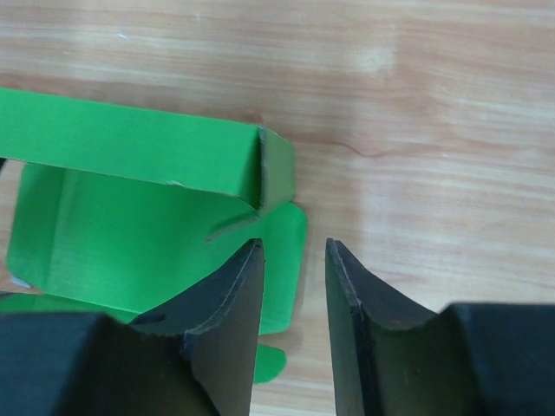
The point at (479,295) — depth? Answer in centimeters. Answer in JSON.
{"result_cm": 18.6}

Depth of the point at (353,98) from the viewer? Answer in centimeters. Answer in JSON.
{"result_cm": 18.3}

Checking: how far is the point at (67,174) from my camera right now? Answer in centimeters. Answer in JSON.
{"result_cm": 20.6}

Give the 3D distance separating the point at (353,98) and the point at (381,141). Answer in centimeters. Answer in JSON.
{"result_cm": 2.6}

The point at (107,130) is how far from the point at (479,295)? Answer in centimeters. Answer in JSON.
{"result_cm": 18.5}

How far away does the point at (91,252) sit from the point where this was shot? Answer in centimeters. Answer in JSON.
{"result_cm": 20.8}

Say the depth of the point at (192,146). Answer in centimeters. Answer in JSON.
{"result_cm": 11.7}

